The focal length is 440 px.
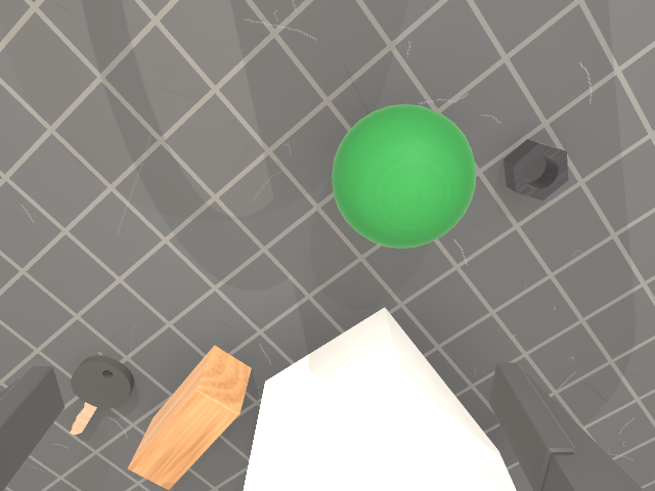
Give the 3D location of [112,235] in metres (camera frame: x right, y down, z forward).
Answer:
(-0.075, -0.003, 0.152)

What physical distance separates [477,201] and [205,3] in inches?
4.08

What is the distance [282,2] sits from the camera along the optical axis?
0.12 meters

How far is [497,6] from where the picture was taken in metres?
0.12

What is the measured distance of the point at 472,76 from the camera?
0.434 feet

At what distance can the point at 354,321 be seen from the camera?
16.5 cm

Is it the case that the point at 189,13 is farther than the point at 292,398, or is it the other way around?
the point at 292,398

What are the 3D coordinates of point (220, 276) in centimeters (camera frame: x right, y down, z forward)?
(-3.9, 1.1, 15.8)

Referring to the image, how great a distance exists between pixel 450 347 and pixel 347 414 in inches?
2.36

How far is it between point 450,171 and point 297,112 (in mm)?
55

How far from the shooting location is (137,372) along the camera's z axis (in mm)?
174

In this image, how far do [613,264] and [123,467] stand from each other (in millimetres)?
217

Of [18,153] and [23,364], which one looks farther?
[23,364]

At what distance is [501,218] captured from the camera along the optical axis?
149mm

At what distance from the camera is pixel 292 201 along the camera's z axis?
147 millimetres

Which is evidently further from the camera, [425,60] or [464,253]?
[464,253]

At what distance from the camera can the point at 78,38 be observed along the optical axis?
0.13m
